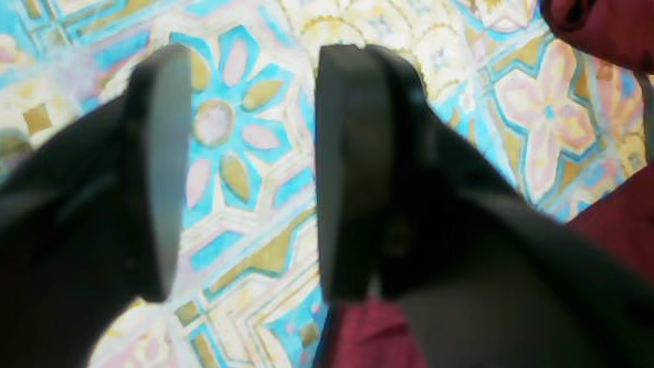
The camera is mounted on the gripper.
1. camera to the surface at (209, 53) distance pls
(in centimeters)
21.7
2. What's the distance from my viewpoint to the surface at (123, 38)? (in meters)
0.197
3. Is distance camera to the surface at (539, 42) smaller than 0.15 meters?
No
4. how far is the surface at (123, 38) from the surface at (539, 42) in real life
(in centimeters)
22.9
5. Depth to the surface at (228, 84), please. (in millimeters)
221
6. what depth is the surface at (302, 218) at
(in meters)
0.242
